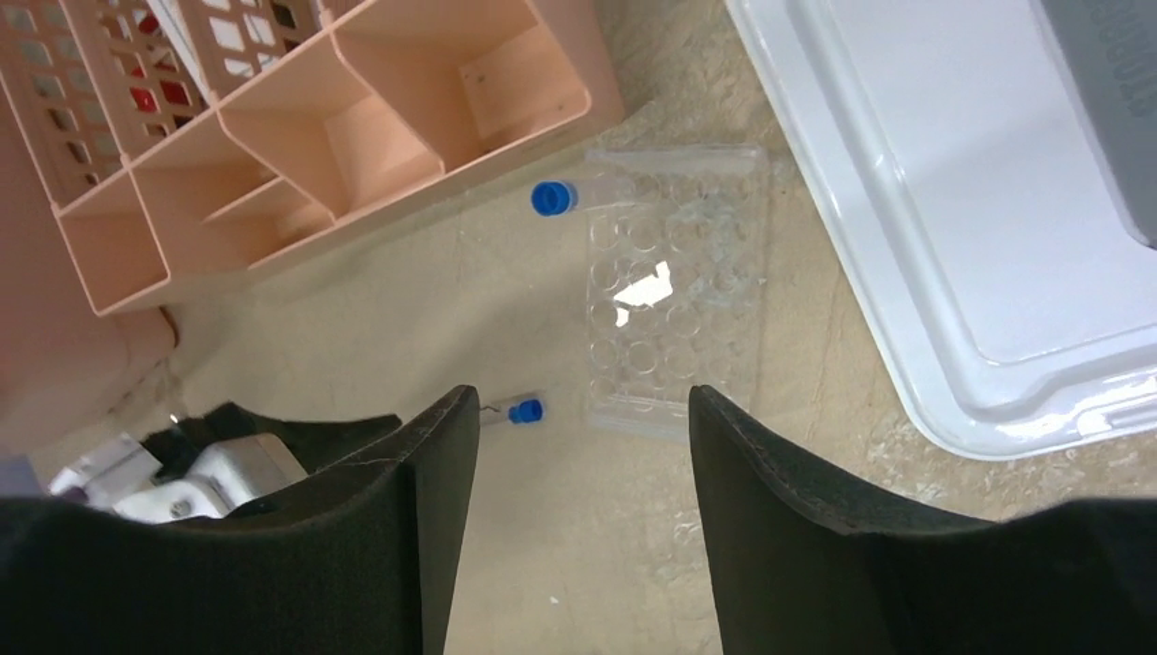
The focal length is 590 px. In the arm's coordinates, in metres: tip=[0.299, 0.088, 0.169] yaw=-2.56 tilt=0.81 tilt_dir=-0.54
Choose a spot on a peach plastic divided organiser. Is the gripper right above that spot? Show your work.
Peach plastic divided organiser: at (363, 116)
Spot straight below the gripper: (721, 313)
Gap right in the image ≈ -0.188 m
Gap up in the image ≈ 0.101 m
Image right, in the arm's axes = (cos(yaw), sin(yaw)) = (cos(-2.56), sin(-2.56)) = (-0.836, -0.549)
Image up, in the arm's axes = (-sin(yaw), cos(yaw)) = (0.549, -0.836)
Move = gap right × image right + gap up × image up = -0.188 × (-0.836, -0.549) + 0.101 × (0.549, -0.836) = (0.213, 0.019) m
Target = tip + move = (0.299, 0.088) + (0.213, 0.019) = (0.512, 0.107) m
Distance to move = √(0.213² + 0.019²) = 0.214 m
Lined up (within 0.02 m)? 0.214 ≥ 0.02, so no
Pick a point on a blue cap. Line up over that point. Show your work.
Blue cap: at (551, 197)
Spot straight below the gripper: (721, 313)
Gap right in the image ≈ -0.045 m
Gap up in the image ≈ 0.054 m
Image right, in the arm's axes = (cos(yaw), sin(yaw)) = (cos(-2.56), sin(-2.56)) = (-0.836, -0.549)
Image up, in the arm's axes = (-sin(yaw), cos(yaw)) = (0.549, -0.836)
Move = gap right × image right + gap up × image up = -0.045 × (-0.836, -0.549) + 0.054 × (0.549, -0.836) = (0.067, -0.020) m
Target = tip + move = (0.299, 0.088) + (0.067, -0.020) = (0.366, 0.068) m
Distance to move = √(0.067² + (-0.020)²) = 0.070 m
Lined up to begin with (within 0.02 m)? 0.070 ≥ 0.02, so no
